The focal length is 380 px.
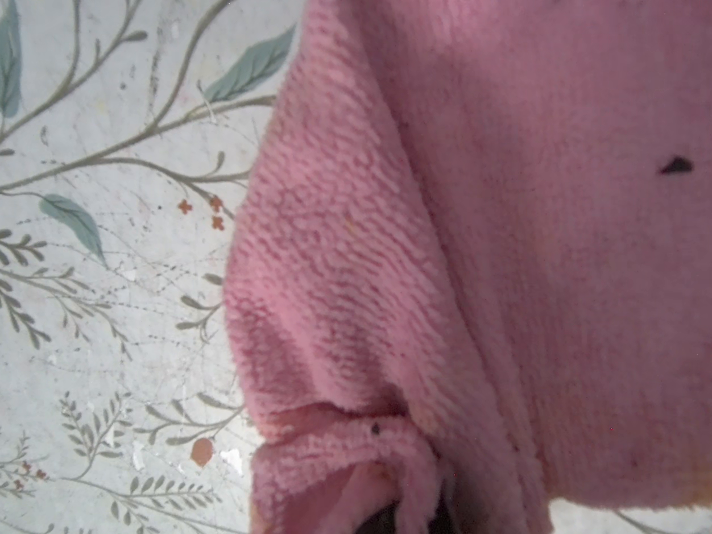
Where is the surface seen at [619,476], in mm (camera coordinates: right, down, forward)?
(66, 49, 86)

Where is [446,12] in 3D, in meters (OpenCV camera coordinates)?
(0.020, -0.051, 0.082)

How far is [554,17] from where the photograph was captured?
0.07m

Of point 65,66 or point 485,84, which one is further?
point 65,66

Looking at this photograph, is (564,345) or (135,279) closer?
(564,345)

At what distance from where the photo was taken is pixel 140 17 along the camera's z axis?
0.367ft

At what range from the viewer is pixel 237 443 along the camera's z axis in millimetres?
128

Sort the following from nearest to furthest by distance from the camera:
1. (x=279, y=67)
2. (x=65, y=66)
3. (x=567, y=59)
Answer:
1. (x=567, y=59)
2. (x=279, y=67)
3. (x=65, y=66)

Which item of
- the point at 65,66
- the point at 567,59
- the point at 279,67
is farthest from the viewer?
the point at 65,66

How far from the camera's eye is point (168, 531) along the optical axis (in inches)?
5.69

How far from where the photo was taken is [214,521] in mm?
137

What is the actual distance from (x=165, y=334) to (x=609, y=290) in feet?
0.42

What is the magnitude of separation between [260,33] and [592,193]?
0.289 feet

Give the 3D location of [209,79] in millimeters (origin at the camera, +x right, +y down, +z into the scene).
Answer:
(-37, -46, 109)

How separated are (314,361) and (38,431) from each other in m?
0.12

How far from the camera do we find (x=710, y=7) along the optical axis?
0.07m

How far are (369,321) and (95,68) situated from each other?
0.335 feet

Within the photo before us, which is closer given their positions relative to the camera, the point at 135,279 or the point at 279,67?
the point at 279,67

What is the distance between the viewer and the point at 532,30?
76 millimetres

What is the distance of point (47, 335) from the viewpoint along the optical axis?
0.14 m

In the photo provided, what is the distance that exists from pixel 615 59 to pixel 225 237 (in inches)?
4.10

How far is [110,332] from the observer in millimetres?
135

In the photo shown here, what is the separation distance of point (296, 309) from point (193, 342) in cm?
5.2
